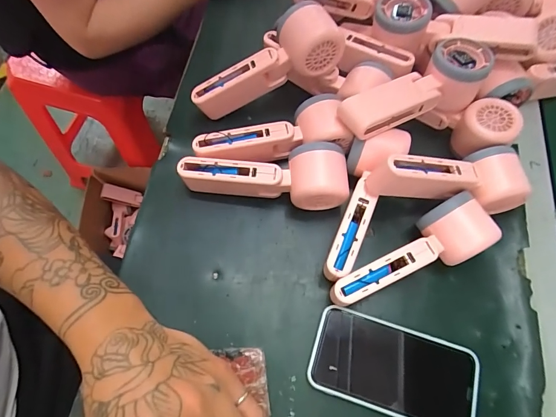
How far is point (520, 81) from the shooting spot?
1.239ft

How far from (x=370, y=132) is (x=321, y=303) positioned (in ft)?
0.56

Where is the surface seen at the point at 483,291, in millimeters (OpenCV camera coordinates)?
(205, 83, 353)

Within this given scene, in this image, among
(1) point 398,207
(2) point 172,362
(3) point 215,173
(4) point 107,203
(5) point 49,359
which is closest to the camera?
(2) point 172,362

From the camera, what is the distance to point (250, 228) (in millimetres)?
373

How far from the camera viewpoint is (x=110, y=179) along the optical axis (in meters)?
0.93

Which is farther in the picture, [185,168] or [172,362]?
[185,168]

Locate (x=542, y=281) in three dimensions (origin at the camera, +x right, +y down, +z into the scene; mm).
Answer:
(258, 72, 345)

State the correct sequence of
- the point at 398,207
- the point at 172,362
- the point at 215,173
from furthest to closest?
the point at 398,207 → the point at 215,173 → the point at 172,362

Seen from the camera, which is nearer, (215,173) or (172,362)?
(172,362)

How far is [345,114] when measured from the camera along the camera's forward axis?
0.34m

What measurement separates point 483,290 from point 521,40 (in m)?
0.26

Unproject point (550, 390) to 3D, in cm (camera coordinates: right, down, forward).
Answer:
(24.5, 16.4, 31.7)

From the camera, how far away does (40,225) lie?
0.30 meters

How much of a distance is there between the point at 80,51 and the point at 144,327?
1.464 feet

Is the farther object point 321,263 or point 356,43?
point 356,43

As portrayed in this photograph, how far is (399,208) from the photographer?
1.267ft

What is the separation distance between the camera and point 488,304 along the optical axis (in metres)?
0.35

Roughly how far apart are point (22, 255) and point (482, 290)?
16.39 inches

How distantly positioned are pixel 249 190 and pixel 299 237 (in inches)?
2.79

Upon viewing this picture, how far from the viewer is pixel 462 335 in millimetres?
340

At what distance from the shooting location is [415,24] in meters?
0.37

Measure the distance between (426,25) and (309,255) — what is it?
27.7 centimetres
